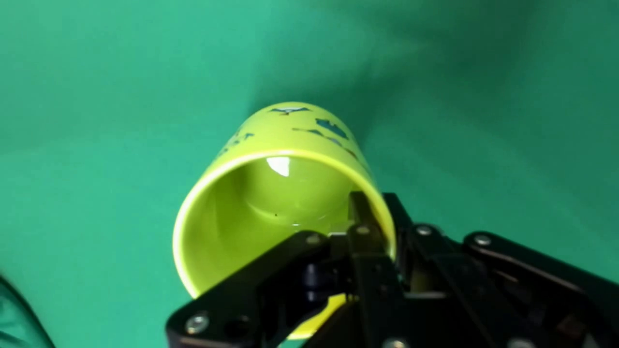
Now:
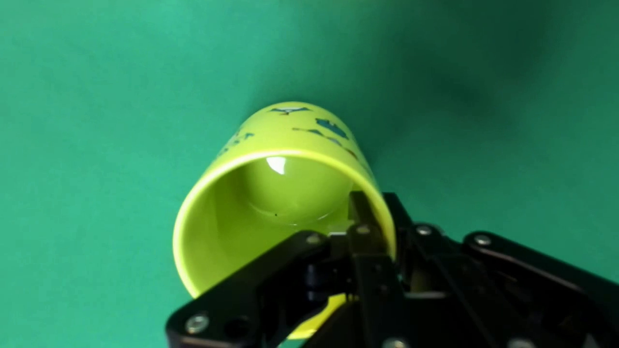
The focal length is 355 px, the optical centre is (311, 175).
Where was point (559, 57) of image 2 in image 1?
[595, 123]
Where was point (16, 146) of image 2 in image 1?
[140, 214]
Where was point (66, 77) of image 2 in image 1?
[179, 161]
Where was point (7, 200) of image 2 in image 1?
[134, 253]
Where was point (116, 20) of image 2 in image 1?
[219, 117]
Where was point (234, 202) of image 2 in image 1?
moved
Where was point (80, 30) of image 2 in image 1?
[190, 126]
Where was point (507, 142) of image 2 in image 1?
[549, 192]
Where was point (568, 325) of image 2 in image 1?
on the gripper
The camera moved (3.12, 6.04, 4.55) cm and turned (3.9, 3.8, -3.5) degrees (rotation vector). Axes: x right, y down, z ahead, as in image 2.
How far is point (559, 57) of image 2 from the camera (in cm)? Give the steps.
Same point in image 1: (595, 123)
Lens distortion: small
With the camera's turn undone = (595, 123) rotated by (-3.9, -3.8, 3.5) degrees = (559, 165)
Shift in y = 165 − 57 = 108 px
Pixels from centre = 165 − 175 = -10 px
Depth = (focal length × move down − pixels from centre × move ahead) ÷ shift = (355 × 6.04 − (-10) × 4.55) ÷ 108 = (2144.2 − (-45.5)) ÷ 108 = 2189.7 ÷ 108 = 20.3 cm
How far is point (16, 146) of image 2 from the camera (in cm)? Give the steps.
Same point in image 1: (140, 214)
Lens distortion: small
With the camera's turn undone = (140, 214) rotated by (-3.9, -3.8, 3.5) degrees = (105, 229)
Shift in x = 105 − 16 = 89 px
Pixels from centre = 105 − 311 = -206 px
Depth = (focal length × move right − pixels from centre × move ahead) ÷ shift = (355 × 3.12 − (-206) × 4.55) ÷ 89 = (1107.6 − (-937.3)) ÷ 89 = 2044.9 ÷ 89 = 23.0 cm
